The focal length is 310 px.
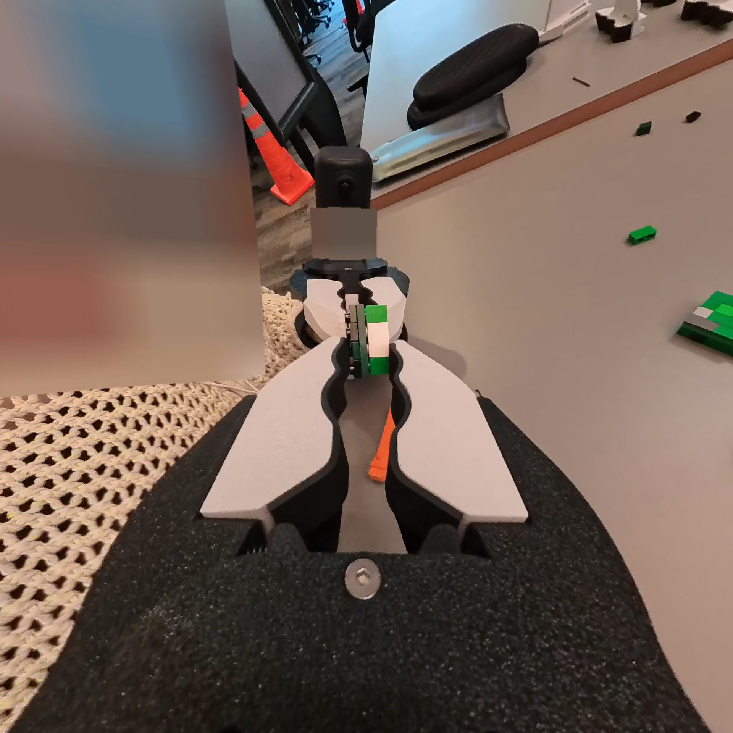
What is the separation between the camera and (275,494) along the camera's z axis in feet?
0.217

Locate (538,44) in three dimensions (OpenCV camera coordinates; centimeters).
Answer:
(27.2, -50.7, 48.4)

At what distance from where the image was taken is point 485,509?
6.4 cm

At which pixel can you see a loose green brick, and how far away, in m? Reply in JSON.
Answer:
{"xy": [641, 234], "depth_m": 0.272}

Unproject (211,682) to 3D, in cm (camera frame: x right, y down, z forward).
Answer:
(-2.0, 4.0, 3.9)

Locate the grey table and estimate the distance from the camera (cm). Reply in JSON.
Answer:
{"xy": [555, 357], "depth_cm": 26.2}

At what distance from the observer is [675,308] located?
239mm

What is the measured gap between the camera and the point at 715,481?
0.607ft

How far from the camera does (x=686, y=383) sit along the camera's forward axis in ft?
0.701

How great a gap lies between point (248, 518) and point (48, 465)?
0.590ft

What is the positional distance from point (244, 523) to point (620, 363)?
0.935ft

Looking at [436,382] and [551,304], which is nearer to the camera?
[436,382]

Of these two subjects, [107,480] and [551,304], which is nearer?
[107,480]

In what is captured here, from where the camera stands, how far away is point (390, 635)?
43 mm

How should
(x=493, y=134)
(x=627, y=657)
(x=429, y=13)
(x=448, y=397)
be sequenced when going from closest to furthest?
(x=627, y=657), (x=448, y=397), (x=493, y=134), (x=429, y=13)

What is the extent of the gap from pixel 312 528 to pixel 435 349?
0.266 m

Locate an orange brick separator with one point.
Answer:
(383,452)

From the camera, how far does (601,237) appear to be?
11.70 inches

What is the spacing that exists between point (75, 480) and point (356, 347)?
0.172 meters

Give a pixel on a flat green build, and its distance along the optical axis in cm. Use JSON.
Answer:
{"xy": [710, 321], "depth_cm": 21.2}

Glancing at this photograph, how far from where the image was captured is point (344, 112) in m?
2.747
